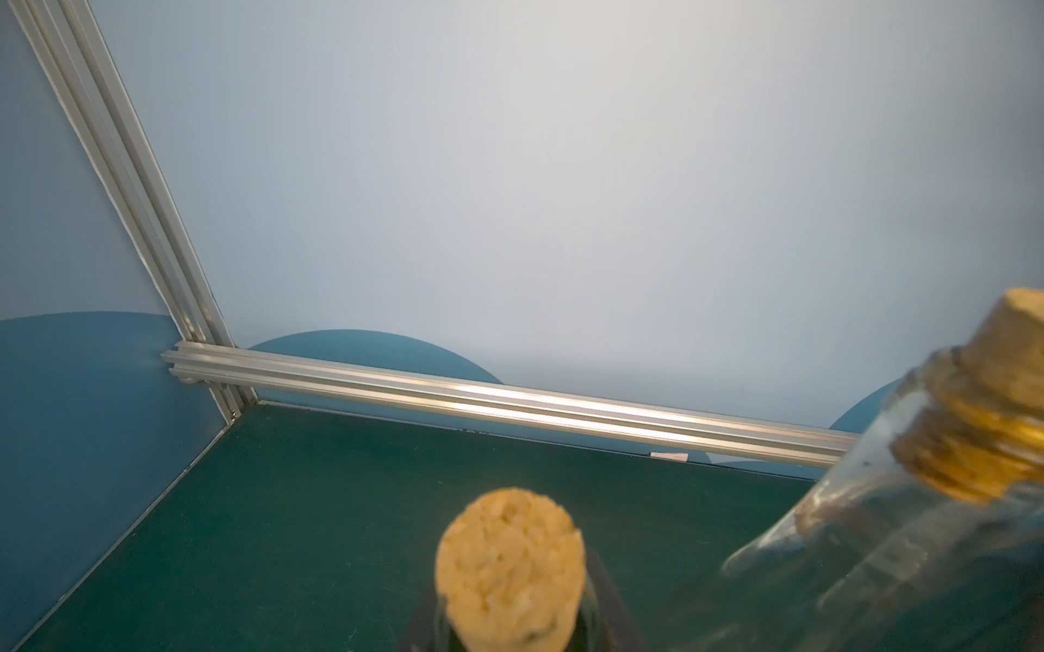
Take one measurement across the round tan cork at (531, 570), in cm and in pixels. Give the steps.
True size ≈ 3.2 cm
Edge pixels: (435, 570), (585, 570)
Size in the image = 585 − 435 = 150 px
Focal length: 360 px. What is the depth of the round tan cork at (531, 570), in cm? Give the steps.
Depth = focal length × true size / size in the image = 360 × 3.2 / 150 = 7.7 cm
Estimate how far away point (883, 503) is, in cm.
8.3
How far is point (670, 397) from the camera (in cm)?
44.3
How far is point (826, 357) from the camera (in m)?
0.39
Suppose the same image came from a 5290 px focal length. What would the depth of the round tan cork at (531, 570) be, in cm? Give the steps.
Depth = focal length × true size / size in the image = 5290 × 3.2 / 150 = 112.9 cm
